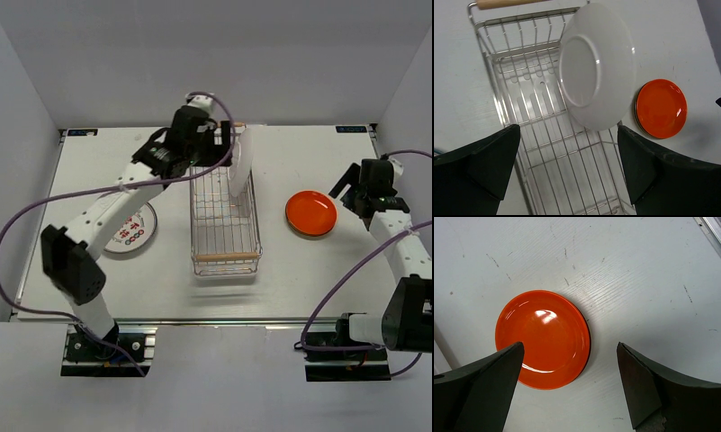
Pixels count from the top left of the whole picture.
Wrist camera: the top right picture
Is the plate at (595, 67) positioned to the left or right of the gripper in this frame?
To bring the tool in line with the plate at (595, 67), nudge it right.
My fingers vs the rack at (524, 111): how far apart, left to right?
The TCP must translate sideways to align with the rack at (524, 111), by 10.5 cm to the left.
What's the approach distance from the fingertips to the rack at (524, 111)?
Ignoring sideways offset, the rack at (524, 111) is ahead of the fingertips along the gripper's pointing direction by 15.5 cm.
would 5.6 cm of forward travel leave the gripper short of the plate at (595, 67)
yes
